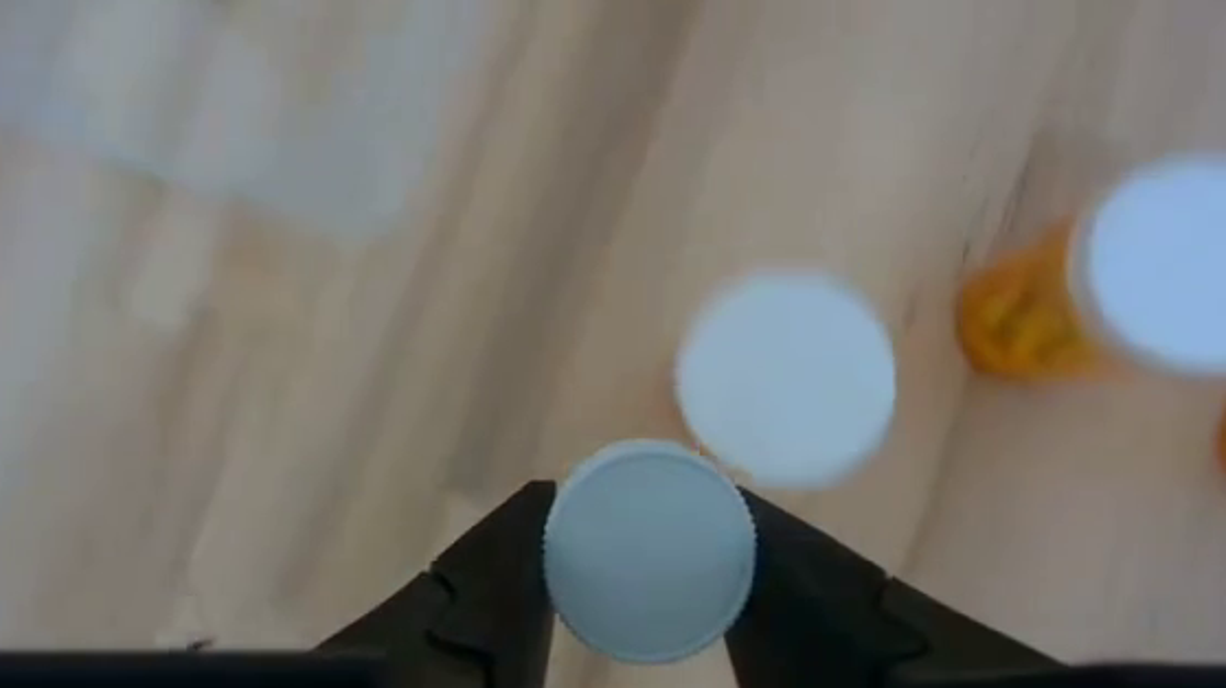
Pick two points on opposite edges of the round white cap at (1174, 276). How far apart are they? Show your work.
Physical size ≈ 4.5 cm
Endpoints: (1174, 158), (1174, 371)
Apparent size = 371 − 158 = 213 px
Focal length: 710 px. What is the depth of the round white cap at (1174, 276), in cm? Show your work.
Distance from the camera = focal length × physical size ÷ apparent size = 710 × 4.5 ÷ 213 = 15.0 cm
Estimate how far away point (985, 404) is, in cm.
21.6
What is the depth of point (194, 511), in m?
0.222
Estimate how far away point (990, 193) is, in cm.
22.0
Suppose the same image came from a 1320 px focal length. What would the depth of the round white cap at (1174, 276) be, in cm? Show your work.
Distance from the camera = focal length × physical size ÷ apparent size = 1320 × 4.5 ÷ 213 = 27.9 cm
